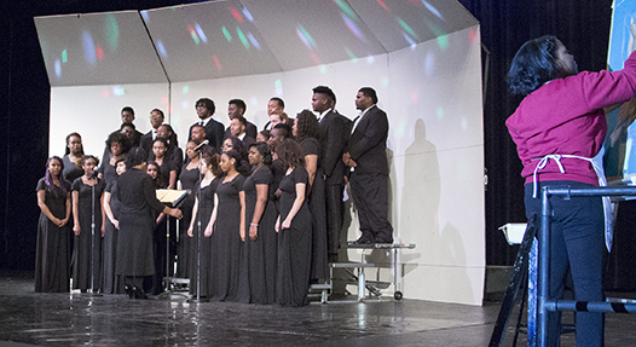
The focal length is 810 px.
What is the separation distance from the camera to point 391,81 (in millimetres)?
7837

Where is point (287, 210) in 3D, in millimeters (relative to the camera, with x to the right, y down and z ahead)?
(-265, 321, 6942)

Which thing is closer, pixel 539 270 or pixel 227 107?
pixel 539 270

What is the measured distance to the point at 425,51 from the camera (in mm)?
7384

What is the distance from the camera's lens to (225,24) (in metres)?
8.70

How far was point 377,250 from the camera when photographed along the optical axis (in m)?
7.95

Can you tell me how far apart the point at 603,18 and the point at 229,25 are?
149 inches

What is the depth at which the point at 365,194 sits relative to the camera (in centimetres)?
750

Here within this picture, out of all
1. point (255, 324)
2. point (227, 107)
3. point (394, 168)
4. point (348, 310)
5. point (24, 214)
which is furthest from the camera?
point (24, 214)

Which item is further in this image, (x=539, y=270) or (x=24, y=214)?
(x=24, y=214)

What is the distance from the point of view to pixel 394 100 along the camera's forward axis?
7790mm

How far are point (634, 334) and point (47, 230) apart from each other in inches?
229

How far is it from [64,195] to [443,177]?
393 centimetres

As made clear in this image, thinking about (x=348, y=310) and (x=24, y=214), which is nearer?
(x=348, y=310)

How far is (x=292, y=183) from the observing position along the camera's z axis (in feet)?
22.6

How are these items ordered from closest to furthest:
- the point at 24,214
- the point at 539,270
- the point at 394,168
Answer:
the point at 539,270
the point at 394,168
the point at 24,214

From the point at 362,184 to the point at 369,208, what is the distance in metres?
0.23

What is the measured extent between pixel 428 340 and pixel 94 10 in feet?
29.8

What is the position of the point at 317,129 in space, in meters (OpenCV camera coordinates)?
(-0.01, -0.40, 7.42)

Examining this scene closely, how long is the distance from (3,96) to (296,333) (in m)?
9.26

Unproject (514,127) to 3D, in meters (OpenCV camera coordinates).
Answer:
(0.78, -0.18, 3.27)

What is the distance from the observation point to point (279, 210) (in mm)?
7002

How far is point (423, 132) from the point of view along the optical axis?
7.41 metres
